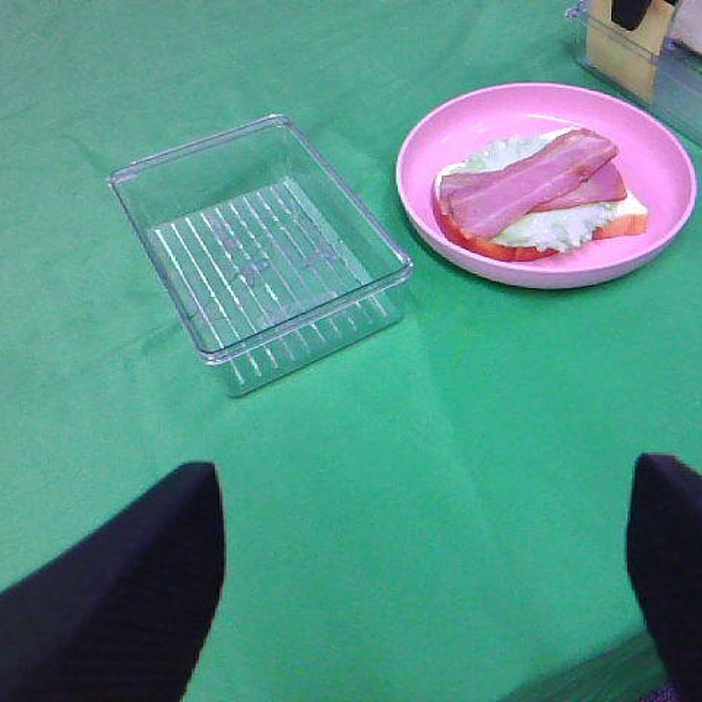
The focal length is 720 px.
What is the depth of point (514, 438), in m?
0.411
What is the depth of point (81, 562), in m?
0.086
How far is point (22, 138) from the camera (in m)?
0.604
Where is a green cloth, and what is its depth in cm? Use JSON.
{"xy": [427, 486], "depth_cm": 39.2}
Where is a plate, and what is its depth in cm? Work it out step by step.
Location: (654, 164)
Opposite edges: (398, 185), (696, 185)
Size in the image = 696 - 398 = 298 px
Physical size ≈ 20.9 cm
Distance = focal length * physical size / size in the image = 720 * 20.9 / 298 = 50.5 cm
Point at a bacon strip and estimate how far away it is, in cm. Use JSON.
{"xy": [486, 204], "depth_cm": 49.5}
